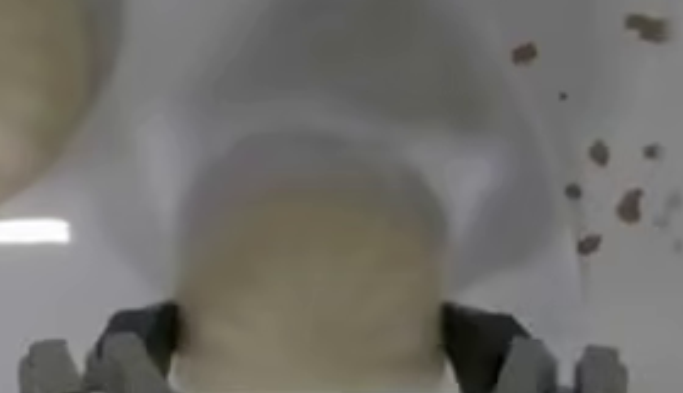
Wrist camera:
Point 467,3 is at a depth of two hundred eighteen millimetres.
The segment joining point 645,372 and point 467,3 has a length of one hundred thirty-four millimetres.
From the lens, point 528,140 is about two hundred thirty-two millimetres away.
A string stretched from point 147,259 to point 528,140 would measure one hundred fifteen millimetres.
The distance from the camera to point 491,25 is two hundred forty-one millimetres.
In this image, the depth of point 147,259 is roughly two hundred thirty-two millimetres.
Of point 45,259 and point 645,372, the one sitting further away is point 645,372.
